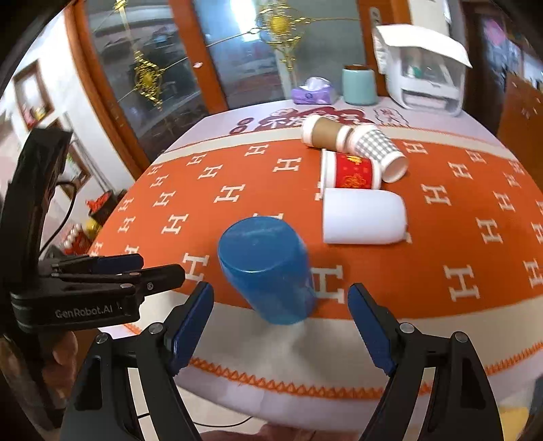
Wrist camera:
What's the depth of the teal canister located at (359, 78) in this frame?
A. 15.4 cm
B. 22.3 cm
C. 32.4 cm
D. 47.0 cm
D
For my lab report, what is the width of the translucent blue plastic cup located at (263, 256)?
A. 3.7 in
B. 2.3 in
B
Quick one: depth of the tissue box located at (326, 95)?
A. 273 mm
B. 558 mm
B
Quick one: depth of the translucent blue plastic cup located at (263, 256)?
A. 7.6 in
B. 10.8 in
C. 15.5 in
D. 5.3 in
D
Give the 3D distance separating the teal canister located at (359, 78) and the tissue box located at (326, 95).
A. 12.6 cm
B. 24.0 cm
A
